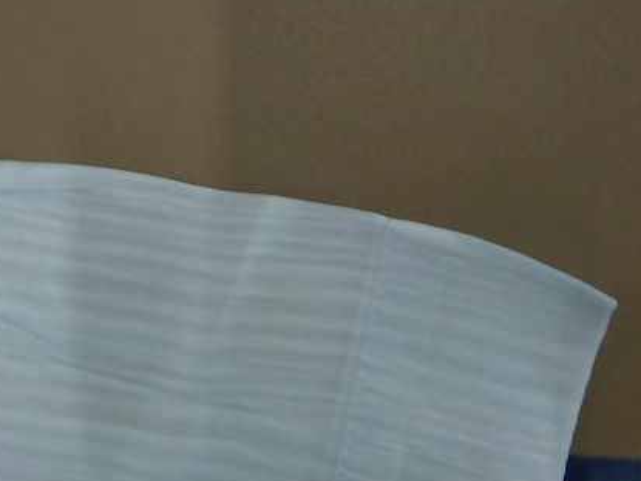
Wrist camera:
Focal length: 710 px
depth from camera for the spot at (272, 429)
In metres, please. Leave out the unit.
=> 0.162
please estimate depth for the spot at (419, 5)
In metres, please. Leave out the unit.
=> 0.154
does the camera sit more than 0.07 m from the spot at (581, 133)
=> Yes
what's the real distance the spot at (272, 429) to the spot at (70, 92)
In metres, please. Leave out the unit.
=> 0.088
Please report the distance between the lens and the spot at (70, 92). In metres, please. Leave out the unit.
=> 0.161
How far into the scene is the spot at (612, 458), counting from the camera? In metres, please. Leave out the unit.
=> 0.160
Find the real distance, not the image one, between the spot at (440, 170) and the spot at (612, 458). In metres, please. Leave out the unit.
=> 0.074
